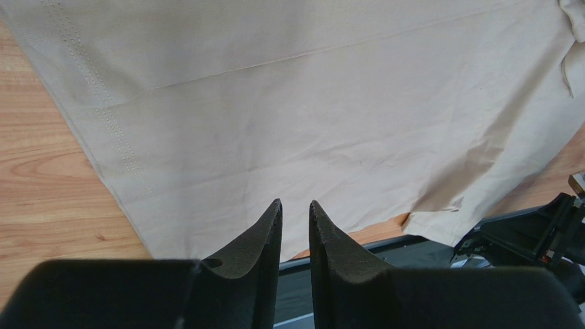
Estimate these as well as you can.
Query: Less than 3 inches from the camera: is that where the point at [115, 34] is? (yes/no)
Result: No.
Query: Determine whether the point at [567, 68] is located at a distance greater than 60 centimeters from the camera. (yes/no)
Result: No.
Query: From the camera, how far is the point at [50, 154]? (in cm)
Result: 20.3 centimeters from the camera.
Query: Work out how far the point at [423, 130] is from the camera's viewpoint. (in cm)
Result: 32.8 centimeters, roughly.
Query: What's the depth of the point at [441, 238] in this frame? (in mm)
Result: Roughly 501 millimeters from the viewpoint.
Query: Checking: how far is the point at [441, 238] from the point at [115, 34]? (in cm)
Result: About 52.0 centimeters, straight-line.
